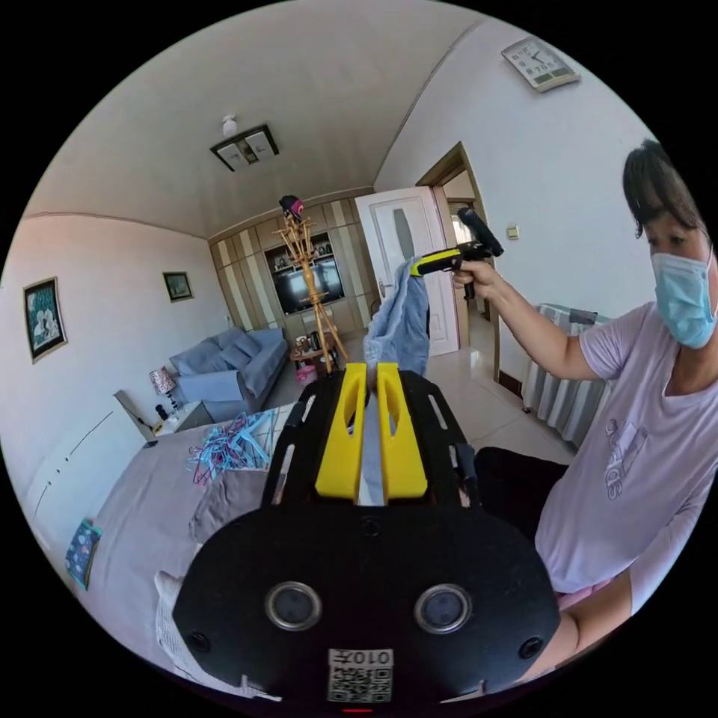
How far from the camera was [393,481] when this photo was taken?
2.50 inches

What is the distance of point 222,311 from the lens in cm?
367.2

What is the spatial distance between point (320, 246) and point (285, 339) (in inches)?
82.89

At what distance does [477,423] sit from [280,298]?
4.227 m

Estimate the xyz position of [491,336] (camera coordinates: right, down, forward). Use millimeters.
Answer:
(2265, -522, 3223)

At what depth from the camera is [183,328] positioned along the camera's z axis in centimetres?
250.5

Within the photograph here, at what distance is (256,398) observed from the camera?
7.916ft

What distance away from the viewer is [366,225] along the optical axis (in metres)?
2.309

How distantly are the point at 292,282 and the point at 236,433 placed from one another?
3.780 metres

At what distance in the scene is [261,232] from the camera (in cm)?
351.8

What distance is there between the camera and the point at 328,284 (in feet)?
14.031

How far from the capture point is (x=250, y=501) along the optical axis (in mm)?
556

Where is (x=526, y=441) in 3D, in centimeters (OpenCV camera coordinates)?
(132.1, 59.7, 131.3)

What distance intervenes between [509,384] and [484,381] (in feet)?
1.122

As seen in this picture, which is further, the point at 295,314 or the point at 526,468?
the point at 295,314

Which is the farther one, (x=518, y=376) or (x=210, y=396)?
(x=210, y=396)

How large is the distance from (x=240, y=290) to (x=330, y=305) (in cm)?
201.8

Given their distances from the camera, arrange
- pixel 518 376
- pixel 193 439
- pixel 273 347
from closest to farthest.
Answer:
pixel 193 439, pixel 518 376, pixel 273 347

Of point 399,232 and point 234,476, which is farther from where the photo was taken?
point 399,232

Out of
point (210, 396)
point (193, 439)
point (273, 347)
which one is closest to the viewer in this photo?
point (193, 439)

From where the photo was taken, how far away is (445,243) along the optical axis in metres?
2.401

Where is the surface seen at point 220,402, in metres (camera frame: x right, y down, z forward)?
(-1.669, 0.413, 2.138)

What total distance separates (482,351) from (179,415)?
4.097m
